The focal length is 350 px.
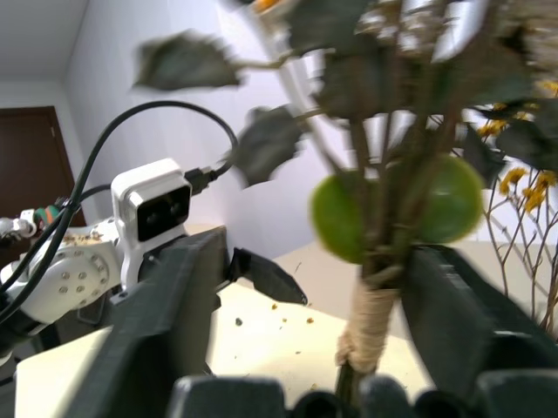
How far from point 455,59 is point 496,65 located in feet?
0.03

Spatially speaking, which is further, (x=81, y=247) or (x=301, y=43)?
(x=81, y=247)

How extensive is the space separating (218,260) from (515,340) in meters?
0.07

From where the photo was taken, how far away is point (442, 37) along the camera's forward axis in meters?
0.08

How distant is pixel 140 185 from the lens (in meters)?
0.22

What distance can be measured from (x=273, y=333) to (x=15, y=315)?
0.33 m

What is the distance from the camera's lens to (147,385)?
6.3 cm

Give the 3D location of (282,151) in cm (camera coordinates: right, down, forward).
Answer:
(0.2, -1.7, 10.4)

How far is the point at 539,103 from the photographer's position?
0.10 m

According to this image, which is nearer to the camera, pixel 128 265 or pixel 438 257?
pixel 438 257

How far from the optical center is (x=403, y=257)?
0.303 feet

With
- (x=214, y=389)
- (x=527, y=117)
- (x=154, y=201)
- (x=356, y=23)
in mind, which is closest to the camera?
(x=214, y=389)

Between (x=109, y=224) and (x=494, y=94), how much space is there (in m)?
0.29

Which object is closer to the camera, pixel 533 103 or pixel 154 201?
pixel 533 103

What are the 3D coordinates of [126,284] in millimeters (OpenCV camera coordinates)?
(-109, 56, 253)

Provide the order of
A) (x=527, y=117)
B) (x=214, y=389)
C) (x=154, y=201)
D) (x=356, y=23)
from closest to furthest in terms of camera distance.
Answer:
(x=214, y=389) < (x=356, y=23) < (x=527, y=117) < (x=154, y=201)

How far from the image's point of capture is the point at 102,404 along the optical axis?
0.05 meters

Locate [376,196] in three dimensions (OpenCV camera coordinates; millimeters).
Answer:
(27, -3, 90)

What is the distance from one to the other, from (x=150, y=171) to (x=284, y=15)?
17.1 cm

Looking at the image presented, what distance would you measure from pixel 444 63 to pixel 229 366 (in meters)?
0.45

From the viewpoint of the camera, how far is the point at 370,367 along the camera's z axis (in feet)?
0.33

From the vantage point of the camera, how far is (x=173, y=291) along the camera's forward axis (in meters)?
0.07

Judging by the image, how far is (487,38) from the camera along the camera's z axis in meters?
0.07
